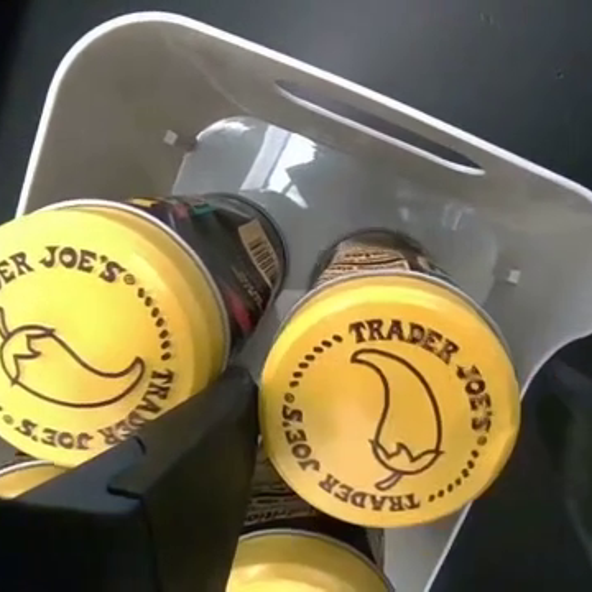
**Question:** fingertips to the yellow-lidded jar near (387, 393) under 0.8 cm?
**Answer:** No

